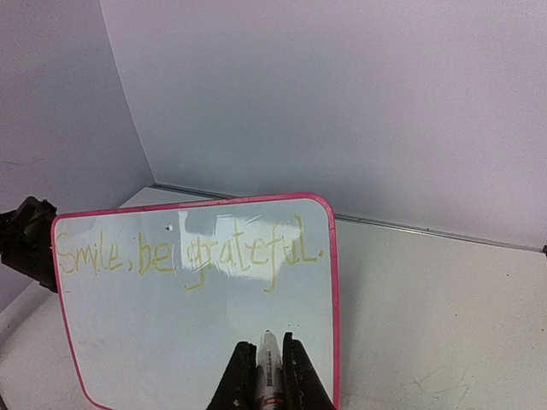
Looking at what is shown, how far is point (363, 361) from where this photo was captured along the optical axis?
352 mm

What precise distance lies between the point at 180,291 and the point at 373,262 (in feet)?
1.17

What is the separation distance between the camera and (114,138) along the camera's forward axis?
807 mm

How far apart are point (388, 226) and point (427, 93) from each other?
0.932ft

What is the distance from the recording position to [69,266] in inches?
12.09

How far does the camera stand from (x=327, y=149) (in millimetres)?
584

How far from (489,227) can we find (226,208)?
528 millimetres

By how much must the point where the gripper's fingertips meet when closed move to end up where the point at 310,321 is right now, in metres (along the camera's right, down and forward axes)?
(0.038, 0.055, 0.163)

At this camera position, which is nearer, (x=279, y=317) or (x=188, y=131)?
(x=279, y=317)

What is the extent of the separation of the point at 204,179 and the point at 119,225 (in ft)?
1.81

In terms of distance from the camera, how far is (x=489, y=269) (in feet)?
1.39

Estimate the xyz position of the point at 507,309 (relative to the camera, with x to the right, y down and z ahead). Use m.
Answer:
(0.387, 0.167, 0.348)

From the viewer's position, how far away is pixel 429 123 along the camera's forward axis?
44.7 cm

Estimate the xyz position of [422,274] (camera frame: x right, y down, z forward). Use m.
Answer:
(0.268, 0.118, 0.454)

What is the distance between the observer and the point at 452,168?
466 millimetres

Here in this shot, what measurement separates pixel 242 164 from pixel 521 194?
0.63 metres

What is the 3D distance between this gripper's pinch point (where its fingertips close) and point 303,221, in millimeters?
171

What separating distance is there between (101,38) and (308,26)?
628mm

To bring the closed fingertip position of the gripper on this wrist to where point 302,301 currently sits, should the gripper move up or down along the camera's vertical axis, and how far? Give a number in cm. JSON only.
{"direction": "down", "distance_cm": 3.5}

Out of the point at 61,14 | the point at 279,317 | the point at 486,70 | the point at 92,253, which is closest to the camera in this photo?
the point at 279,317

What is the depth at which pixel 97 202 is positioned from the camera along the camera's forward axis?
79.5cm

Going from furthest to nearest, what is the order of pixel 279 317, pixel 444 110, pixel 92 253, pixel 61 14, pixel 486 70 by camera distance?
pixel 61 14, pixel 444 110, pixel 486 70, pixel 92 253, pixel 279 317

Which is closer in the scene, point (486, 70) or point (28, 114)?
point (486, 70)

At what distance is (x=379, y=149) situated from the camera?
526mm

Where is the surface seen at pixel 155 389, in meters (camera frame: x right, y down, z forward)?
(-0.132, 0.217, 0.288)

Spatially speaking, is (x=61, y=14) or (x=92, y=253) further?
(x=61, y=14)

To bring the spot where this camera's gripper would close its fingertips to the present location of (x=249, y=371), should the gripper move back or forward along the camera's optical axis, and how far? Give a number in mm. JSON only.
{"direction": "back", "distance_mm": 20}
